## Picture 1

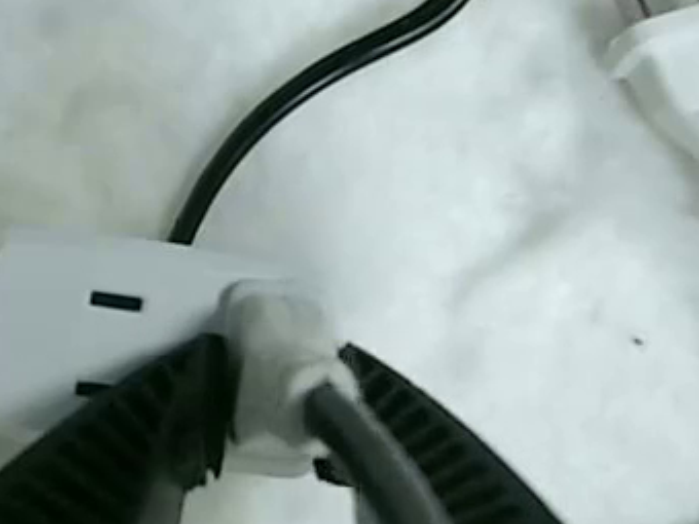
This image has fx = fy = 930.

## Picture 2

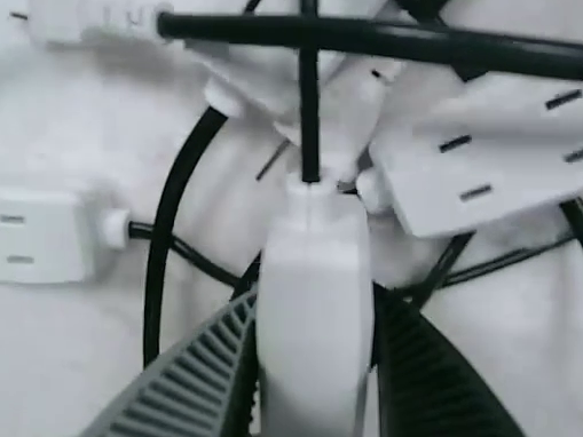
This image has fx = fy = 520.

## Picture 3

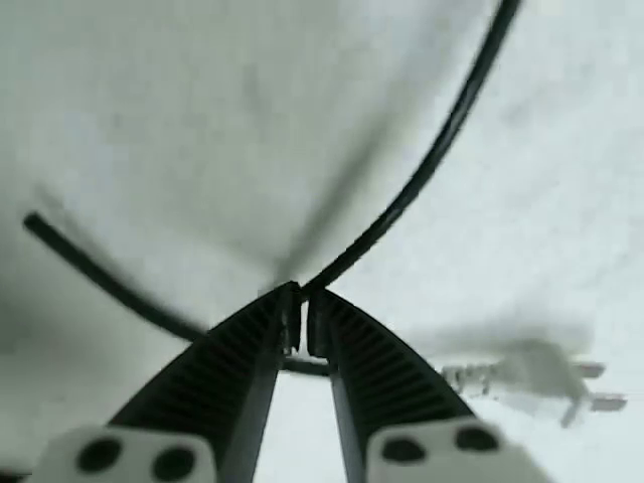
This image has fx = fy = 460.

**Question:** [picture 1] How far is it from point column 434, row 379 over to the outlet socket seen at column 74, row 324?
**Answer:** Roughly 58 mm

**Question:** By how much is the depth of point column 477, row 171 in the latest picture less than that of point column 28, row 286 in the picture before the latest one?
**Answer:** 35 mm

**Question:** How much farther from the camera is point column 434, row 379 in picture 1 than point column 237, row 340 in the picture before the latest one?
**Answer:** 42 mm

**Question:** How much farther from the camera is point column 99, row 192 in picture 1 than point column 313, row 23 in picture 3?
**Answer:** 44 mm

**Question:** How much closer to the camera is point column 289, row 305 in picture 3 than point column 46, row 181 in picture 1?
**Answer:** 35 mm

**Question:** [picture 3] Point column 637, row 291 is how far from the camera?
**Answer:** Roughly 142 mm

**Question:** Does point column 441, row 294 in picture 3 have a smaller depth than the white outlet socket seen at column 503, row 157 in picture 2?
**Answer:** No

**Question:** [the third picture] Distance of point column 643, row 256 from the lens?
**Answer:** Roughly 138 mm

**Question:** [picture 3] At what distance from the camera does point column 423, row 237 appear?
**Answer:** Roughly 130 mm

